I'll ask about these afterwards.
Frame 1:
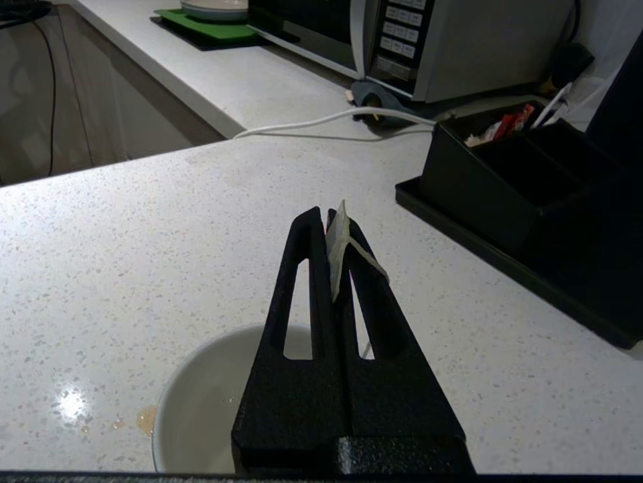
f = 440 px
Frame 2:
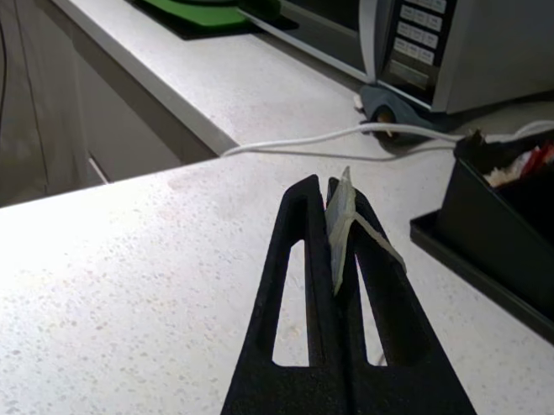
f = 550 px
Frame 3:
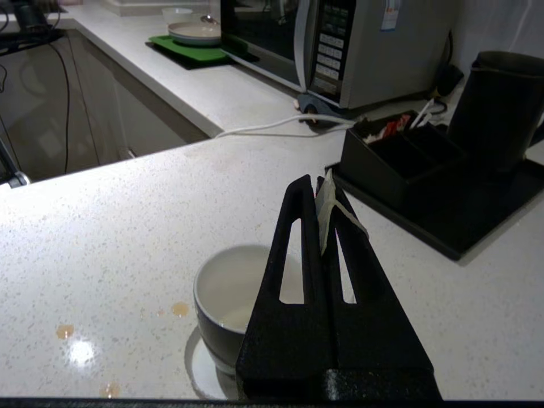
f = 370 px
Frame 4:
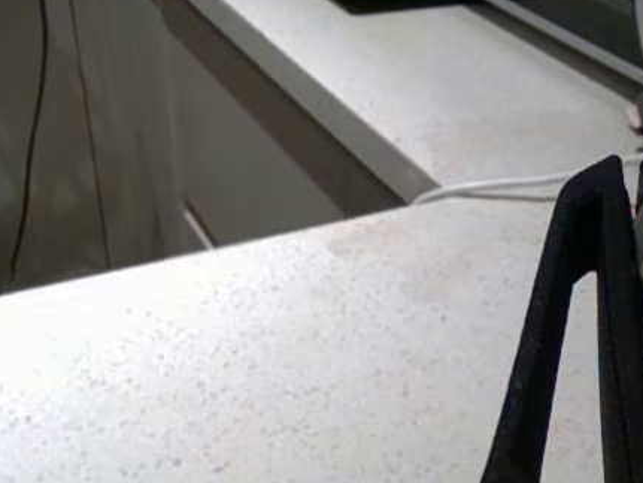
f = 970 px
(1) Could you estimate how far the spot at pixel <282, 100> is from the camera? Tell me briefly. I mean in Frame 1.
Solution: About 678 mm.
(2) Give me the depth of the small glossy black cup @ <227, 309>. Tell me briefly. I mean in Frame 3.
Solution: 329 mm or so.
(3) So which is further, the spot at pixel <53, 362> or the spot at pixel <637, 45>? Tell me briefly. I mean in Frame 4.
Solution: The more distant is the spot at pixel <637, 45>.
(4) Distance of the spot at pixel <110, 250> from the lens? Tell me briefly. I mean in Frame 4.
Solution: 1953 mm, roughly.
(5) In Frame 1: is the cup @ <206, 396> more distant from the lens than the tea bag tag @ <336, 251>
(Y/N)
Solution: Y
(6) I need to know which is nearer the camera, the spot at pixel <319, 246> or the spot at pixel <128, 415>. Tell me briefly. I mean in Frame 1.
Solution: The closer one is the spot at pixel <319, 246>.
